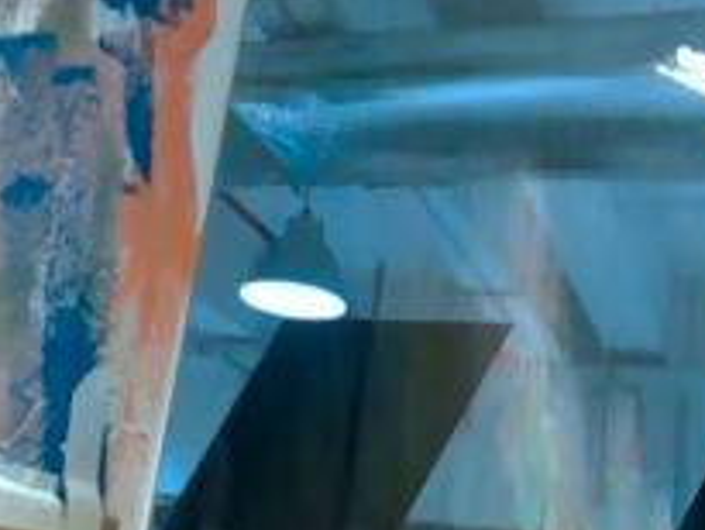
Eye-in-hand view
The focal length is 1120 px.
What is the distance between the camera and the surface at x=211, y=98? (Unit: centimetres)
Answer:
105.2
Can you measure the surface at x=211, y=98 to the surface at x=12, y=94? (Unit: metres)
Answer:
0.287
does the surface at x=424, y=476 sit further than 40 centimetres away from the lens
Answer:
Yes.
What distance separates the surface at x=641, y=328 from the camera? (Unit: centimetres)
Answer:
86.6
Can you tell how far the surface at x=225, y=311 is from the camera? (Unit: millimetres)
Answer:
998
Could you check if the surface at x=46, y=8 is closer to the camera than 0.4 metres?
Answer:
No.
